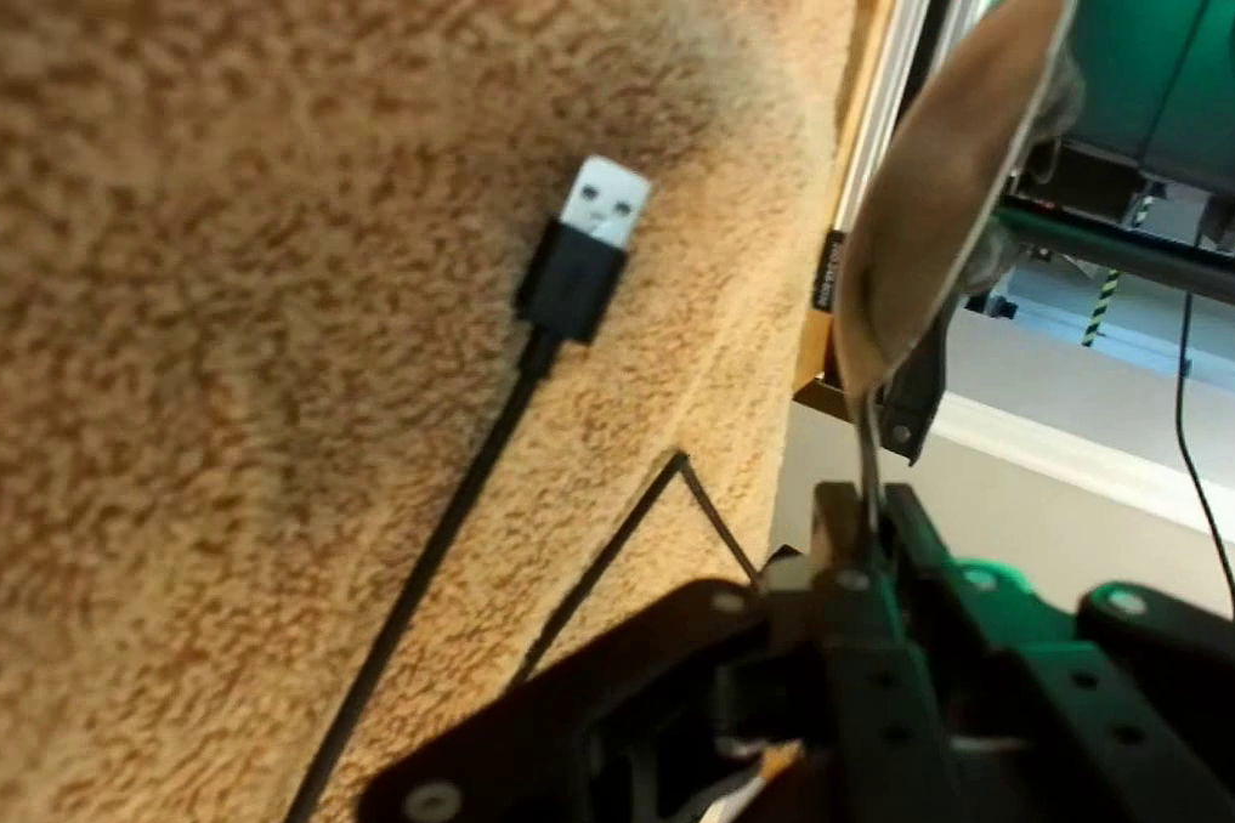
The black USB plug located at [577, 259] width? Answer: Somewhere near 15 mm.
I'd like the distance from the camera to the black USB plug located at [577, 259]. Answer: 148 mm from the camera.
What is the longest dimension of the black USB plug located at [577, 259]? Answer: About 38 mm.
